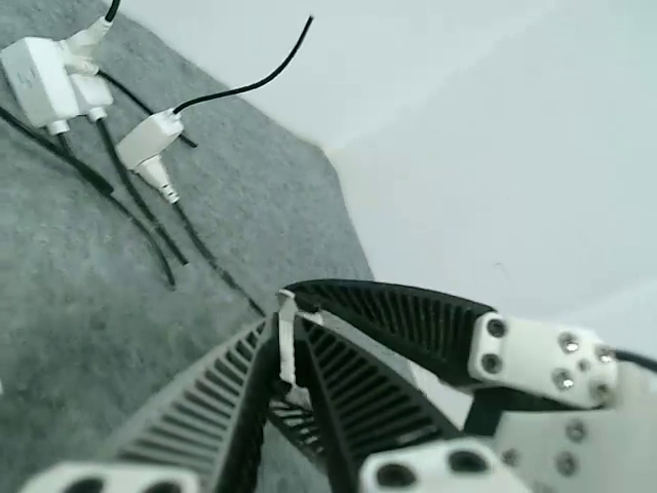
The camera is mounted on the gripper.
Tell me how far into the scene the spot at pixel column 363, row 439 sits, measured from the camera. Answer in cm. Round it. 7 centimetres
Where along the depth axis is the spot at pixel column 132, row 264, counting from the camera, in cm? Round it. 31 centimetres
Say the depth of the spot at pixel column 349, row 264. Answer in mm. 664 millimetres
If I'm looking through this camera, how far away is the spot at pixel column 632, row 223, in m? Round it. 0.60 metres
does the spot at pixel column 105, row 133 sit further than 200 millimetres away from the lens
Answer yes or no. Yes
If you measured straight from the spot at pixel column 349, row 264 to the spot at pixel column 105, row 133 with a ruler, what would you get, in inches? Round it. 15 inches
